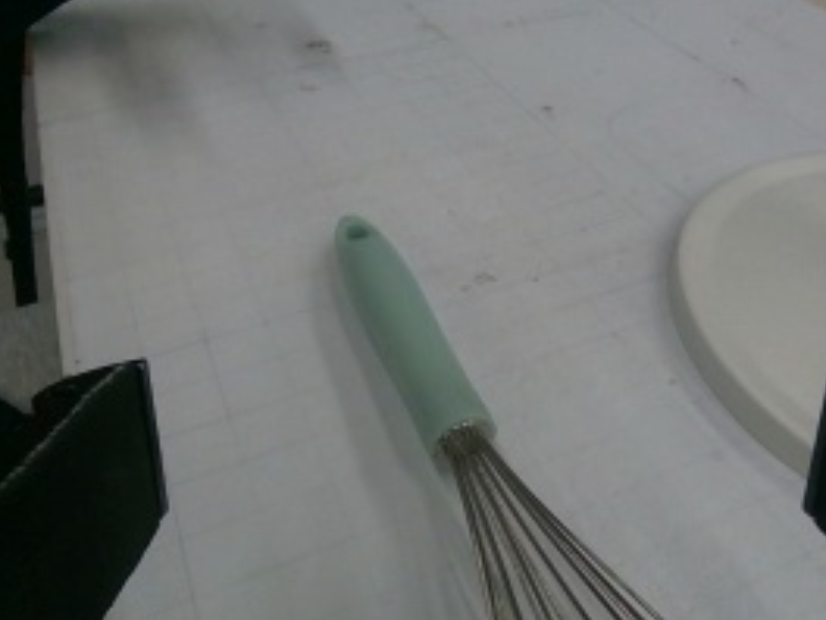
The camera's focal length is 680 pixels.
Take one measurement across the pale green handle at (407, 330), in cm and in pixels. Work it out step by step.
True size ≈ 2.1 cm
Opposite edges: (377, 346), (432, 317)
Size in pixels = √((432 − 377)² + (346 − 317)²) = 62 px
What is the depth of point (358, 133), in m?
0.35
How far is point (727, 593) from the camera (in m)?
0.19
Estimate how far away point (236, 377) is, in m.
0.24
